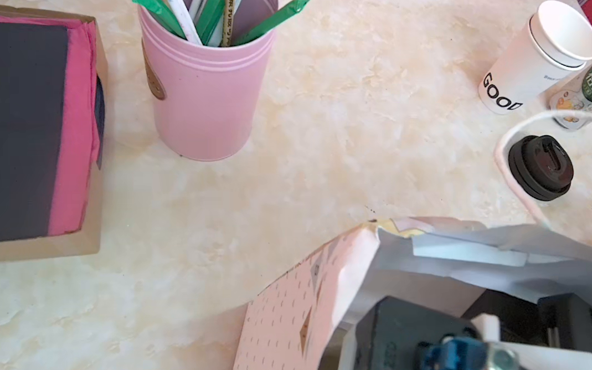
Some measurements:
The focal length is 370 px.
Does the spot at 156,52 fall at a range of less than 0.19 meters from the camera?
No.

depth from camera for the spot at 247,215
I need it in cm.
Roughly 39.2 centimeters from the viewpoint.

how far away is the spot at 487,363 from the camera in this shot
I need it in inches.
3.8 inches, roughly.

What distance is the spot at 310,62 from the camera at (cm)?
I'd estimate 49.8 centimeters.

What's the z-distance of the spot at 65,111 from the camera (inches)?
Depth: 13.5 inches.

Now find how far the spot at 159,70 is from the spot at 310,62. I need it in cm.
The distance is about 24.3 centimeters.

